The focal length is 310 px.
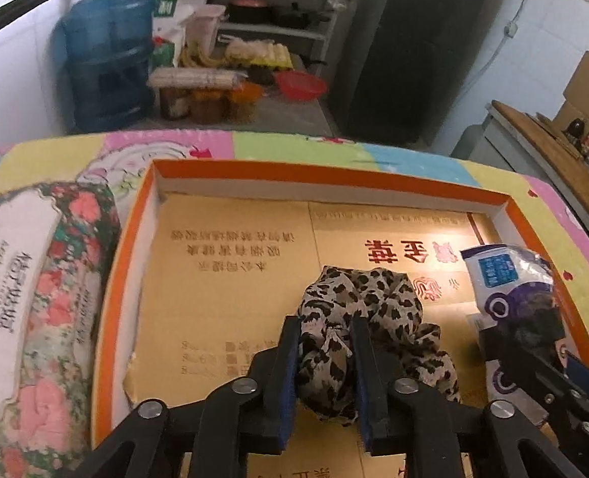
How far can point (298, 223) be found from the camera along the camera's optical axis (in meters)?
0.205

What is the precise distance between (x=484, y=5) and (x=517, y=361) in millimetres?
2185

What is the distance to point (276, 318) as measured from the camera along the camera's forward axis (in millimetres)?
160

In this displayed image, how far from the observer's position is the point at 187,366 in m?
0.134

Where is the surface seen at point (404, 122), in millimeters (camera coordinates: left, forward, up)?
(-699, 1845, 764)

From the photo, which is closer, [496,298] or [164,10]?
[496,298]

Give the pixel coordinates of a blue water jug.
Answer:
(107,57)

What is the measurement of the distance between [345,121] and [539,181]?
5.139 ft

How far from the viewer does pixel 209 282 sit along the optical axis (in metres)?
0.167

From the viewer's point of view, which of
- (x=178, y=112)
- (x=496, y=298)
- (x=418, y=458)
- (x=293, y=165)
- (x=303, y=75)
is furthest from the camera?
(x=303, y=75)

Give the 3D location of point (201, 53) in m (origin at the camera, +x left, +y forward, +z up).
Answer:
(0.387, 1.040, 0.730)

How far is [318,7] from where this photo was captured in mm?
1607

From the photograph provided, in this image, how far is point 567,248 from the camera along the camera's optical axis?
0.267 meters

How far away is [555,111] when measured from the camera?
1.025 metres

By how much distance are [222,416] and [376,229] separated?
176 mm

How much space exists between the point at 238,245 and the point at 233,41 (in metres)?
1.258

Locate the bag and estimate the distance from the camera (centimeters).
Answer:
(506,269), 14.5 centimeters

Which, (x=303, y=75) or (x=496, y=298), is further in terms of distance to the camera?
(x=303, y=75)

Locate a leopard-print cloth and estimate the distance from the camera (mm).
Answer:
(375, 299), 132 mm

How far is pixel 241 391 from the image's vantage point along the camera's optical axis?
7.4cm

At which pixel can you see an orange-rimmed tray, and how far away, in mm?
(325, 175), 205 mm
